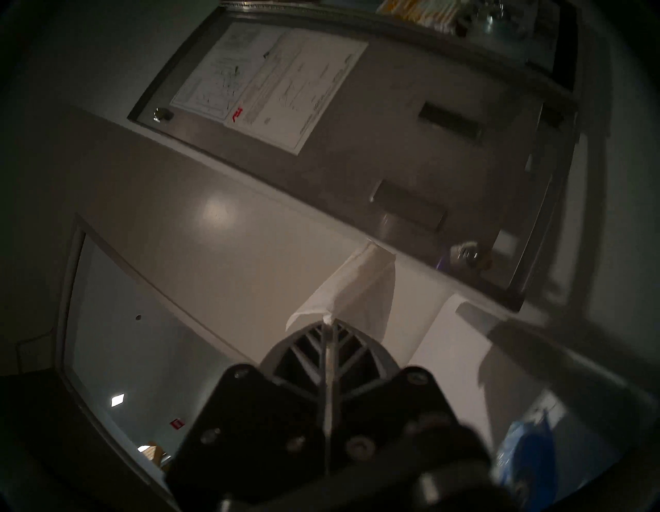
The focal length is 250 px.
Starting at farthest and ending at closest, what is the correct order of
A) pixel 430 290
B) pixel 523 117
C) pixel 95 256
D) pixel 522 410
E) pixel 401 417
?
pixel 95 256, pixel 430 290, pixel 523 117, pixel 522 410, pixel 401 417

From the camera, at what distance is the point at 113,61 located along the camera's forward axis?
55.8 cm

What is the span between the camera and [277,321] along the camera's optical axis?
68.2cm

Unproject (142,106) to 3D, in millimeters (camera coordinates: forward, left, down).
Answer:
(393, 345, -280)

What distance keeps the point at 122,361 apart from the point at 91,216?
5.672ft

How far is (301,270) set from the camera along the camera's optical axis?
2.215 feet

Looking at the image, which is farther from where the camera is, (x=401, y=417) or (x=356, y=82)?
(x=356, y=82)

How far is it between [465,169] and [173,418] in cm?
359.4

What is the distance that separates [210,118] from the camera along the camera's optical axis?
1.171 ft

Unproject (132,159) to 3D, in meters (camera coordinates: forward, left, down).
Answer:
(0.843, 0.754, -0.374)

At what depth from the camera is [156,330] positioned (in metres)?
2.112

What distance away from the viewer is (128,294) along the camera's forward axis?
1710mm

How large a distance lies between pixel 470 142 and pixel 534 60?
19.6 cm

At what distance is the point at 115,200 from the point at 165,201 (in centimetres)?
28.3

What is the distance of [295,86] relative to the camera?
13.35 inches

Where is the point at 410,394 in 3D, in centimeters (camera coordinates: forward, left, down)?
(6.9, -2.4, 4.0)

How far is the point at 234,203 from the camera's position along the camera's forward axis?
731 mm

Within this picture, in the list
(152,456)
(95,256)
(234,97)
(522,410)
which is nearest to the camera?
(522,410)

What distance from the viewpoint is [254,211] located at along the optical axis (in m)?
0.714

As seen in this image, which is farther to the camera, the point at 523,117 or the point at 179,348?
the point at 179,348

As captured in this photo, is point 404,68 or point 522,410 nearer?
point 522,410

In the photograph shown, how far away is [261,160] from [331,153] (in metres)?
0.096

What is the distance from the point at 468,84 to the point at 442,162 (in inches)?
5.06
